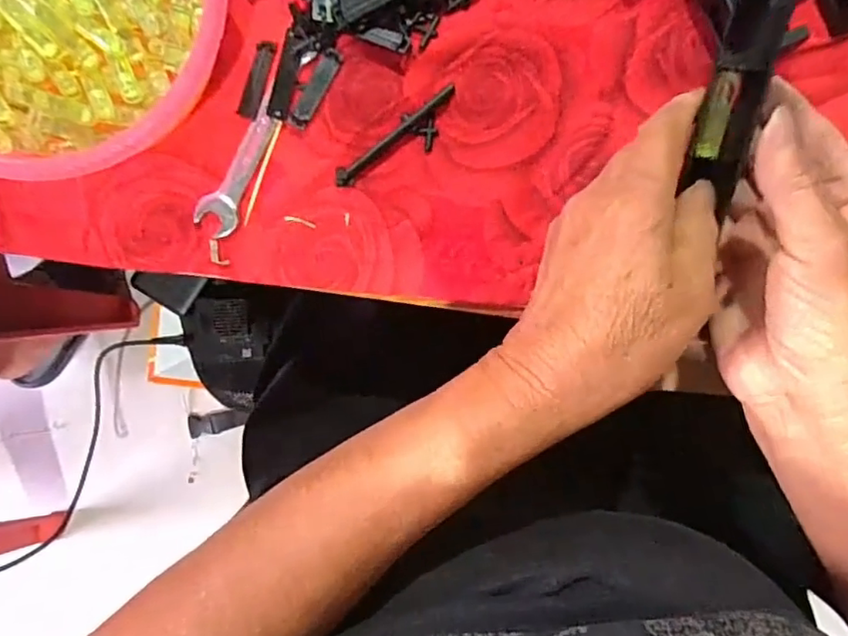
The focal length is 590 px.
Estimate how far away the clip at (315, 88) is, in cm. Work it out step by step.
Opposite edges: (336, 51), (294, 125)
Real size ≈ 4.5 cm
Apparent size = √((336 - 294)² + (125 - 51)²) = 85 px
Depth = focal length · real size / apparent size = 590 · 4.5 / 85 = 31.2 cm
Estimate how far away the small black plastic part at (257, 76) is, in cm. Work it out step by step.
Opposite edges: (268, 42), (245, 118)
Real size ≈ 4.2 cm
Apparent size = √((268 - 245)² + (118 - 42)²) = 79 px
Depth = focal length · real size / apparent size = 590 · 4.2 / 79 = 31.4 cm
